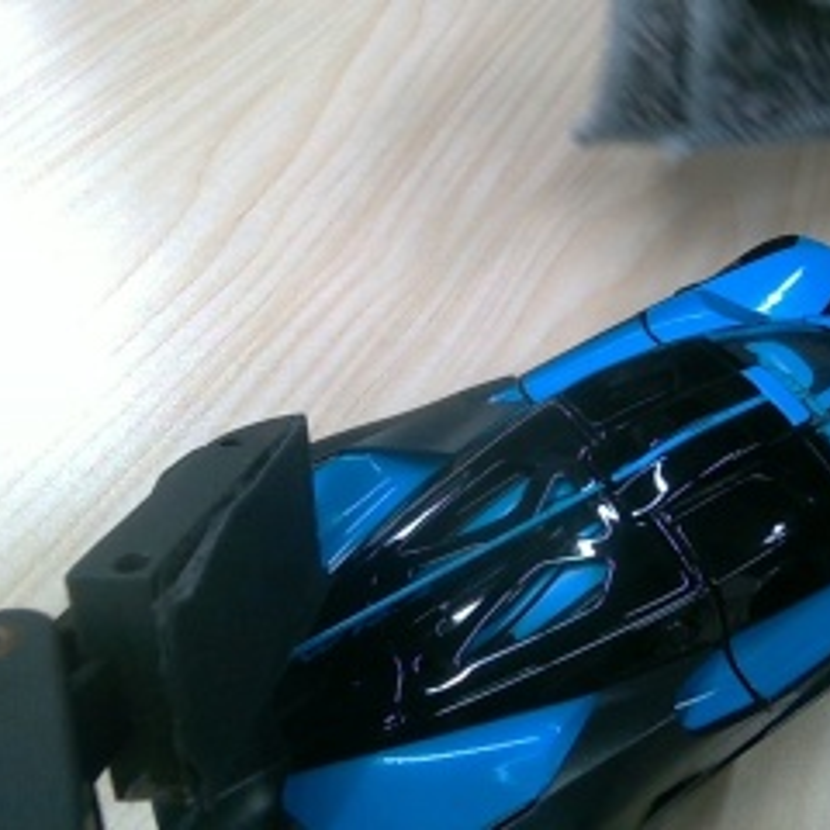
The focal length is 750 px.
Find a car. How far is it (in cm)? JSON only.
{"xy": [596, 527], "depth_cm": 9.9}
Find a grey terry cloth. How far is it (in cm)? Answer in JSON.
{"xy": [727, 70], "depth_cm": 14.2}
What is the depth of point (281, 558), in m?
0.08
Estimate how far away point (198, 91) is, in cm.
21.9
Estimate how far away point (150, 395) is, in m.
0.15
